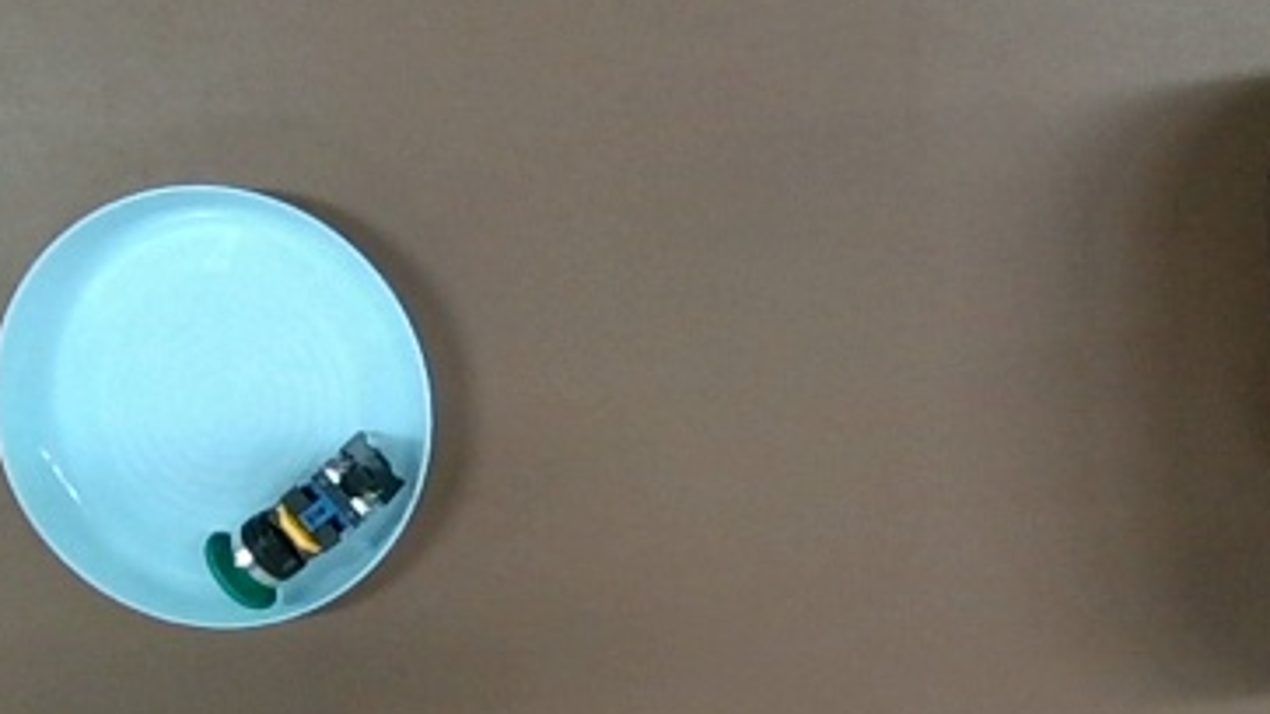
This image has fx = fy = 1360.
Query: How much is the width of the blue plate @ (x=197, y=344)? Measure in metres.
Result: I'd estimate 0.185 metres.
